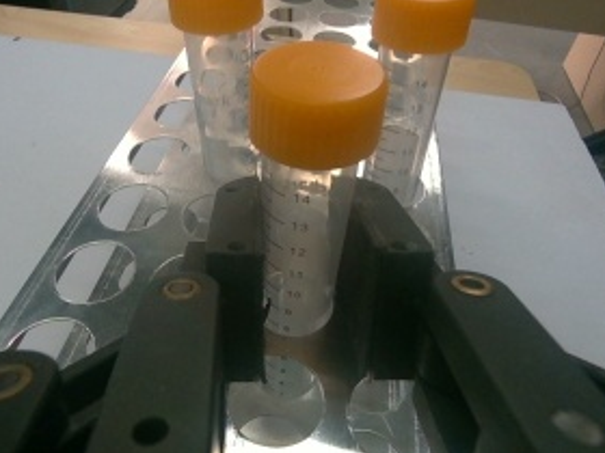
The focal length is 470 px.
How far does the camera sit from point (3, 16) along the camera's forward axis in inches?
16.15

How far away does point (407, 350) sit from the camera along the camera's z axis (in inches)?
3.29

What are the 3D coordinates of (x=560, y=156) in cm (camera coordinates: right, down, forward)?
(15.3, -4.2, 29.1)

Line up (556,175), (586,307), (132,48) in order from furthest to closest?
(132,48) → (556,175) → (586,307)

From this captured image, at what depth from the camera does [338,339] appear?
0.295ft

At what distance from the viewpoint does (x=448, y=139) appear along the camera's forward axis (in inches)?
11.63

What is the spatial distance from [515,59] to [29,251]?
2.106 m

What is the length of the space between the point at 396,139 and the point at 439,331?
4.8cm

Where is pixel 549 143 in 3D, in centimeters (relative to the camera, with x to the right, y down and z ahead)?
(15.1, -5.1, 30.0)

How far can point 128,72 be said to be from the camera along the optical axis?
31.6 centimetres

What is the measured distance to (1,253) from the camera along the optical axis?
0.653 ft

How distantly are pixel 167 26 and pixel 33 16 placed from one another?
0.128 meters

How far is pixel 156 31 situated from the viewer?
0.409 meters

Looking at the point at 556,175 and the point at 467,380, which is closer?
the point at 467,380

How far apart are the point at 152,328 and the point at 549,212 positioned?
0.244m

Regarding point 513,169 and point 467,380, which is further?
point 513,169

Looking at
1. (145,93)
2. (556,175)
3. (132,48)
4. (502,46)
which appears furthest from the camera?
(502,46)

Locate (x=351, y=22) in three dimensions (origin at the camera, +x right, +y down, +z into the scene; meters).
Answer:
(0.022, -0.095, 0.220)

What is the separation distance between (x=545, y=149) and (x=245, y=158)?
9.54 inches

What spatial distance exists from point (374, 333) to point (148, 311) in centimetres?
3.8

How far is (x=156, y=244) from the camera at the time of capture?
4.00 inches

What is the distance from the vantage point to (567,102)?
67.97 inches
